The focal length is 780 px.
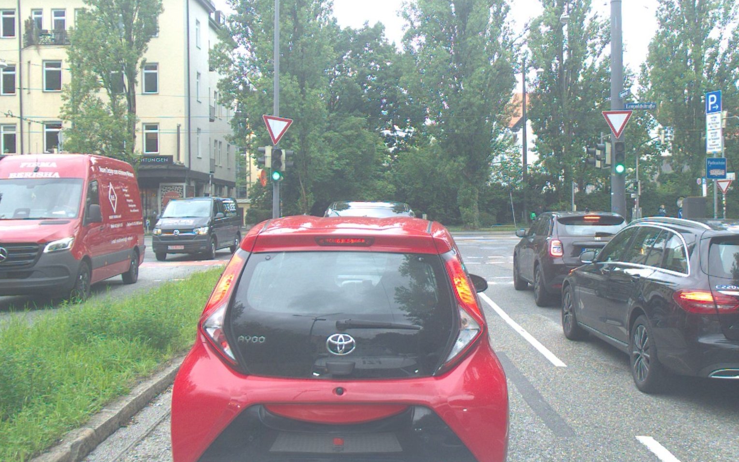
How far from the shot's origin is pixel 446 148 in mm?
52051

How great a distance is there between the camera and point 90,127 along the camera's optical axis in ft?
174

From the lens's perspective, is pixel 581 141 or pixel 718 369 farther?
pixel 581 141

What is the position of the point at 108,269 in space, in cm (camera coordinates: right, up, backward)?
(-489, -68, -1485)

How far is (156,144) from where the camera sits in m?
66.8

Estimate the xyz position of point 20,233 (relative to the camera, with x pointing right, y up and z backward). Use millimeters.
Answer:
(-5668, -36, -12926)

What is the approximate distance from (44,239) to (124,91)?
1960 inches

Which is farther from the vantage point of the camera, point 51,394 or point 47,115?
point 47,115

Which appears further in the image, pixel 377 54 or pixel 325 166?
pixel 377 54

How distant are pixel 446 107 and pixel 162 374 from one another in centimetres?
4405

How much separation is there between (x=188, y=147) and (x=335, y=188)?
38.0ft

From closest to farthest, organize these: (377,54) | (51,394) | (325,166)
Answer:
(51,394) < (325,166) < (377,54)

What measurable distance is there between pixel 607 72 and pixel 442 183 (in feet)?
46.9

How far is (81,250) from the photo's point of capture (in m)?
13.3

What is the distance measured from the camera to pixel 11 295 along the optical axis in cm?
1277

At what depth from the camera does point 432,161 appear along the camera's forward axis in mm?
58798

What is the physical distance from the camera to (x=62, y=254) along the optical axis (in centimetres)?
1297

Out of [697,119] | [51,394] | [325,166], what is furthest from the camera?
[697,119]

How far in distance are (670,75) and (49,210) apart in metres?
51.2

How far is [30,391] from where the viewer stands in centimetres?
544

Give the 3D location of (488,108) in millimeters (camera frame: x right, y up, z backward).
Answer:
(7746, 7599, -50369)

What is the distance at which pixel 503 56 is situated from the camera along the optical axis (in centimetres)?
4789

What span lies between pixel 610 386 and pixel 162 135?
5627 centimetres
